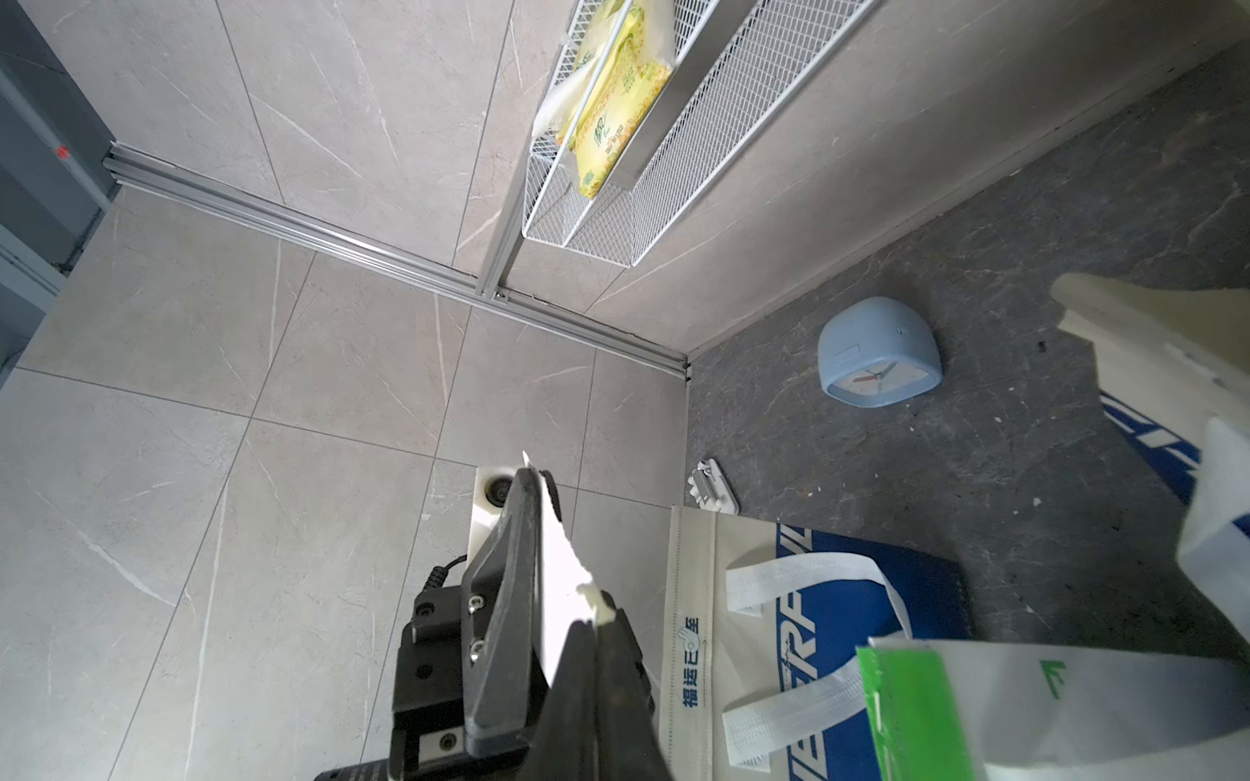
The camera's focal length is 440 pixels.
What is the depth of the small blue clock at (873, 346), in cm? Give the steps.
True size ~ 10.7 cm
Edges: (862, 300), (888, 404)
Size in pixels = sqrt((888 - 862)**2 + (404 - 300)**2) = 107 px
Depth = focal length * true size / size in pixels = 440 * 10.7 / 107 = 44.0 cm
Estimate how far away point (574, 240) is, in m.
0.464
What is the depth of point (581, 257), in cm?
68.5
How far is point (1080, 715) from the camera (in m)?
0.180
